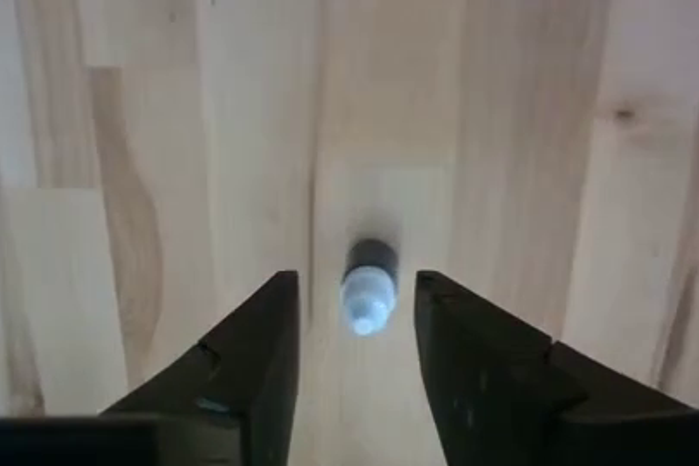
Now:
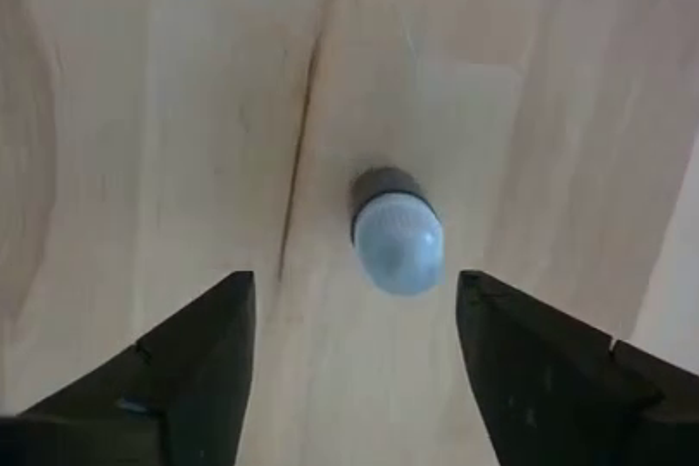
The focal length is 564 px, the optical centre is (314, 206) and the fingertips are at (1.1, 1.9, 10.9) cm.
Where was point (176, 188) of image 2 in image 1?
[237, 267]
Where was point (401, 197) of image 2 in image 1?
[368, 271]
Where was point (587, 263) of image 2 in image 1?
[518, 294]
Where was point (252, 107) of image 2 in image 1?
[277, 208]
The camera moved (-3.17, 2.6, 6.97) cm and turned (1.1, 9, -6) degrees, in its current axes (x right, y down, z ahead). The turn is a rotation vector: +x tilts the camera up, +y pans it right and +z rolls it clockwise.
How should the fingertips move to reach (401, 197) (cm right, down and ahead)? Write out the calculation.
Same point in image 1: (368, 271)
Lens distortion: small
With the camera's turn undone = (368, 271) rotated by (-1.1, -9, 6) degrees = (272, 283)
Parallax in x = 272 - 401 = -129 px
Pixels from centre = 272 - 314 = -42 px
Depth = (focal length · move right - pixels from centre · move ahead) / parallax = (564 · (-3.17) - (-42) · 6.97) / (-129) = (-1787.88 - (-292.74)) / (-129) = -1495.14 / (-129) = 11.6 cm
Right of the camera = (x - centre x) · depth / focal length = (401 - 314) · 11.6 / 564 = 1.8 cm
Down from the camera = (y - centre y) · depth / focal length = (197 - 206) · 11.6 / 564 = -0.2 cm
Offset = (right, down, depth) - fingertips = (1.8, -0.2, 11.6) - (1.1, 1.9, 10.9) = (0.7, -2.1, 0.7) cm
If I closed now, would that point be between the fingertips? maybe
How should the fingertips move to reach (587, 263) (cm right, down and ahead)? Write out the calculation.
Same point in image 1: (518, 294)
Lens distortion: small
With the camera's turn undone = (518, 294) rotated by (-1.1, -9, 6) degrees = (413, 317)
Parallax in x = 413 - 587 = -174 px
Pixels from centre = 413 - 314 = 99 px
Depth = (focal length · move right - pixels from centre · move ahead) / parallax = (564 · (-3.17) - 99 · 6.97) / (-174) = (-1787.88 - 690.03) / (-174) = -2477.91 / (-174) = 14.2 cm
Right of the camera = (x - centre x) · depth / focal length = (587 - 314) · 14.2 / 564 = 6.9 cm
Down from the camera = (y - centre y) · depth / focal length = (263 - 206) · 14.2 / 564 = 1.4 cm
Offset = (right, down, depth) - fingertips = (6.9, 1.4, 14.2) - (1.1, 1.9, 10.9) = (5.8, -0.5, 3.3) cm
If I closed now, would that point be between the fingertips? no
